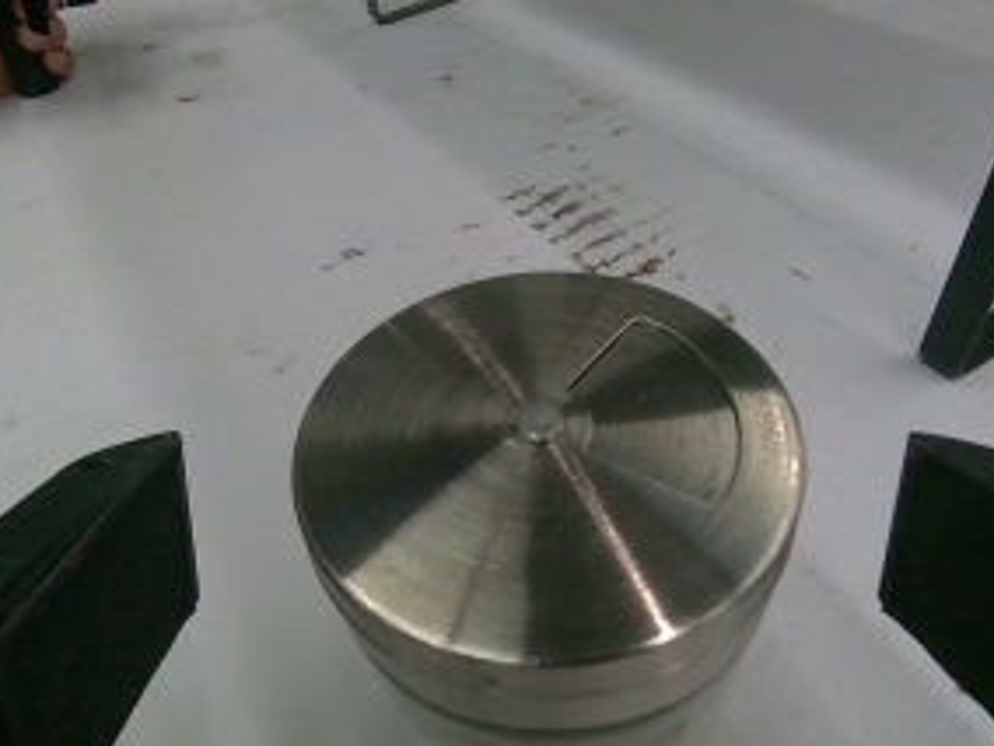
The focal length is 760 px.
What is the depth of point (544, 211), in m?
0.277
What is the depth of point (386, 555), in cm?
6.7
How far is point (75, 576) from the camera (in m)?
0.069
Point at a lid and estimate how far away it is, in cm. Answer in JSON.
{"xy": [551, 439], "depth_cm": 7.2}
